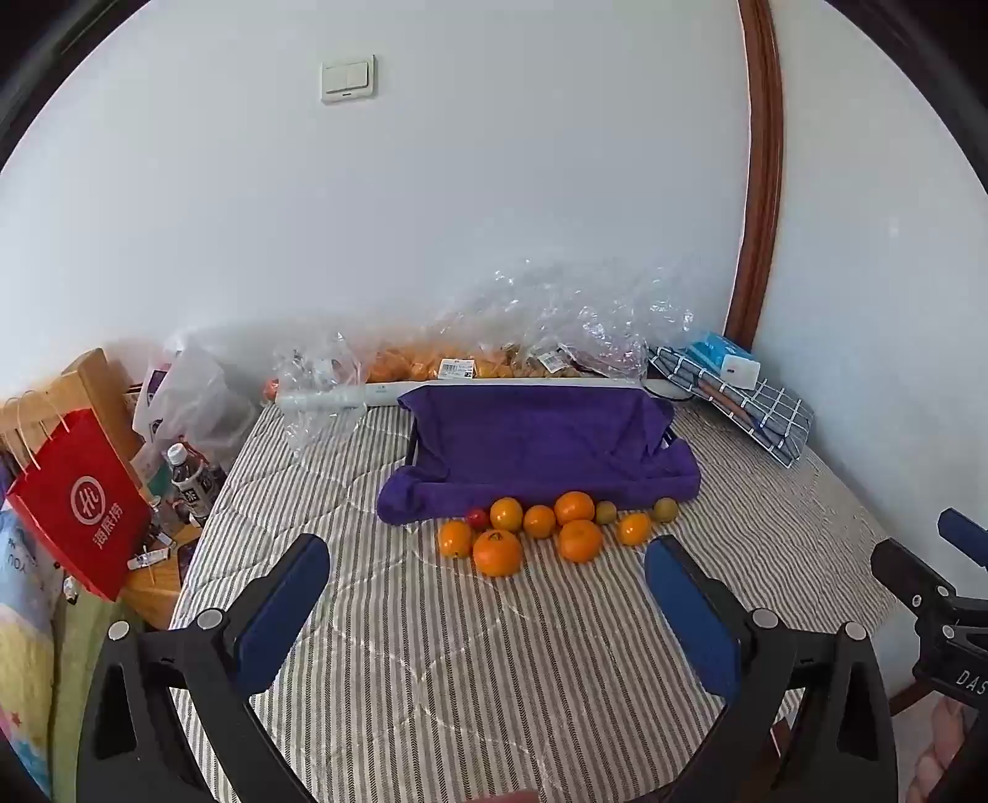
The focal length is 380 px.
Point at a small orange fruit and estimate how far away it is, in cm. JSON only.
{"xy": [495, 547], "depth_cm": 31.2}
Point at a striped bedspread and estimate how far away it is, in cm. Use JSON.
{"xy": [427, 679], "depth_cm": 23.8}
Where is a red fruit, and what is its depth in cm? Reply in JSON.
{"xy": [478, 519], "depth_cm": 35.8}
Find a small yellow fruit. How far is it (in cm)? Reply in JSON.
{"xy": [605, 508], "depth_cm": 36.7}
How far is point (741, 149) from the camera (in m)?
0.494
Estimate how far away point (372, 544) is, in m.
0.347
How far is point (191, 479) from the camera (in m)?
0.417
